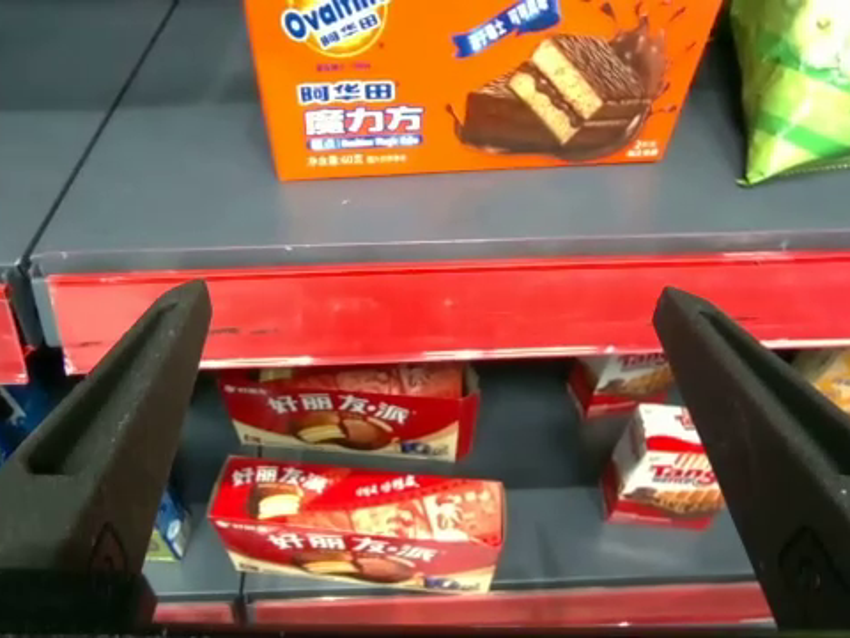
What's the overall length of the orange chocolate box seen at 321,521?
[A] 15.9 cm
[B] 38.0 cm
[C] 24.6 cm
[D] 58.7 cm
[C]

Could you estimate how far the orange chocolate box seen at 321,521 is from the camera?
[A] 11.0 cm
[B] 100.2 cm
[C] 23.0 cm
[D] 48.0 cm
[D]

